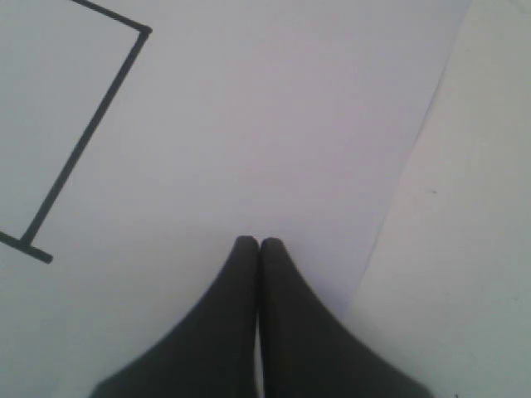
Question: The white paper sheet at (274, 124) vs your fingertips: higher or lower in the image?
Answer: Higher

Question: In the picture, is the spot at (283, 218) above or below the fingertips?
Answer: Above

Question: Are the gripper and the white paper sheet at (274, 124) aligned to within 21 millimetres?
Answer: No

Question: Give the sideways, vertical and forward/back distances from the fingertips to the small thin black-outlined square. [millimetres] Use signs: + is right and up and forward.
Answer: -72, +46, +40

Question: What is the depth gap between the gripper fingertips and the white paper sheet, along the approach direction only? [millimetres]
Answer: 39

